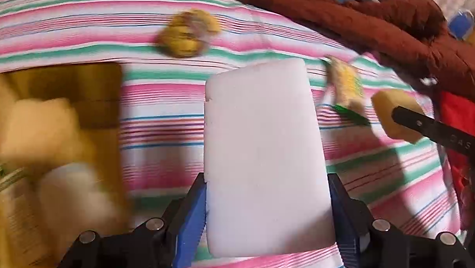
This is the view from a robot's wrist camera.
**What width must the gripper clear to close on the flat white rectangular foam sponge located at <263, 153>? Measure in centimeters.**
5.6 centimeters.

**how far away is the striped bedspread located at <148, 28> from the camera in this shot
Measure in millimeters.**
272 millimeters.

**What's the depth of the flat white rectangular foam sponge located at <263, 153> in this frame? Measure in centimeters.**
10.6 centimeters.

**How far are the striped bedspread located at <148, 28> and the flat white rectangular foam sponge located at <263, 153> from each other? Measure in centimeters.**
26.0 centimeters.

